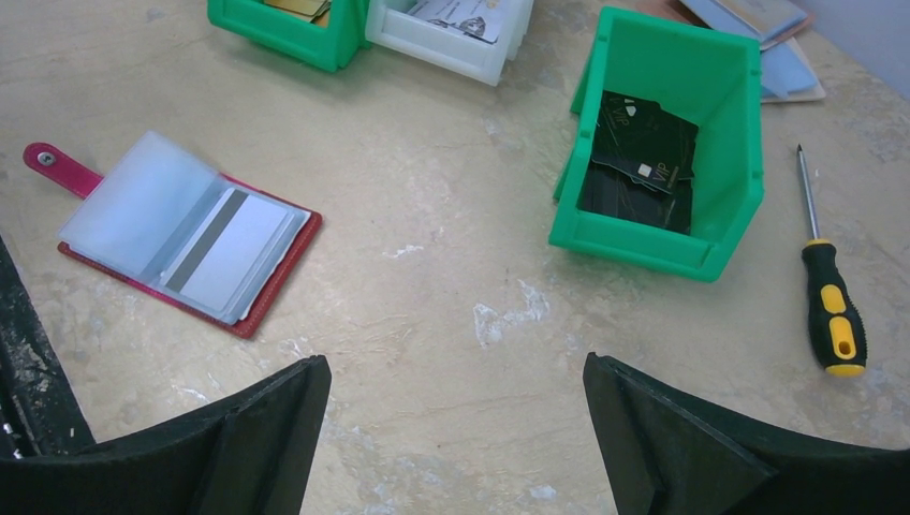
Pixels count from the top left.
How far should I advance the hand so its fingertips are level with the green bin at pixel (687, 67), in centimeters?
Approx. 27.9 centimeters.
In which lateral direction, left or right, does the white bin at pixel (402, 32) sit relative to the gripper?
Left, I think.
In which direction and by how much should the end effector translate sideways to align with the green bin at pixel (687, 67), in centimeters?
It's 17.9 centimeters right.
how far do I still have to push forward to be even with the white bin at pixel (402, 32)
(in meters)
Still 0.316 meters.
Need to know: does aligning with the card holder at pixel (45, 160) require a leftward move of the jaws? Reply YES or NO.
YES
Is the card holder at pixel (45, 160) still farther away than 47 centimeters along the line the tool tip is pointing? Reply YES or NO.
NO
